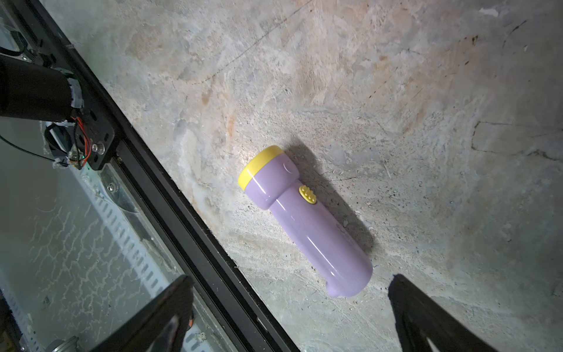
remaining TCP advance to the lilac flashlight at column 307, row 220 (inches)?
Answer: The lilac flashlight at column 307, row 220 is 2.1 in ahead.
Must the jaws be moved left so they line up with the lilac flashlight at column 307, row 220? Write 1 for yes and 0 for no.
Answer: 0
